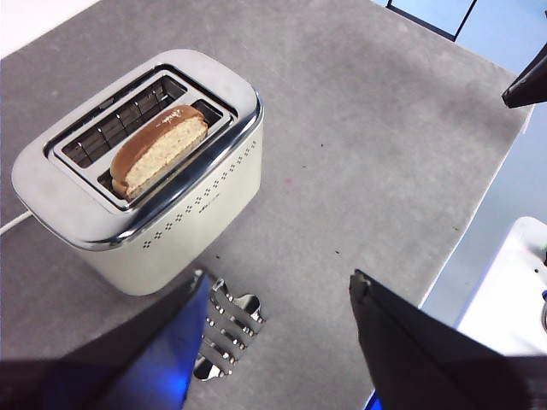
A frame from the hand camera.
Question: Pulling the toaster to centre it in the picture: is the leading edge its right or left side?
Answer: Right.

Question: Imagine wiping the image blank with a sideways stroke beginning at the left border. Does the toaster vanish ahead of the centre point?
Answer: Yes.

